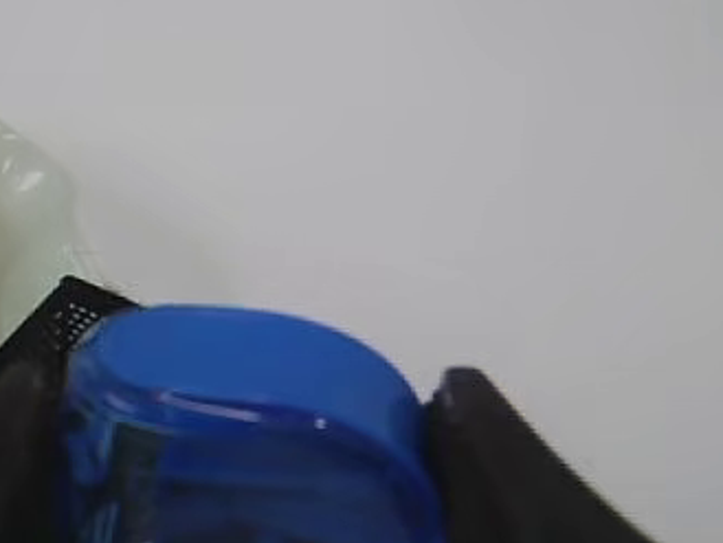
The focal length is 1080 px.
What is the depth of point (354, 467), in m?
0.102
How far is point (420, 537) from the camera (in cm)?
10.4
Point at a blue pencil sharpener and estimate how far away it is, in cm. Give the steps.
Pixel: (256, 528)
Edge pixels: (62, 494), (436, 494)
Size in pixels = 436 - 62 = 374 px
True size: about 3.6 cm
Depth = focal length * true size / size in pixels = 1080 * 3.6 / 374 = 10.4 cm
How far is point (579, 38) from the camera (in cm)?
62.3
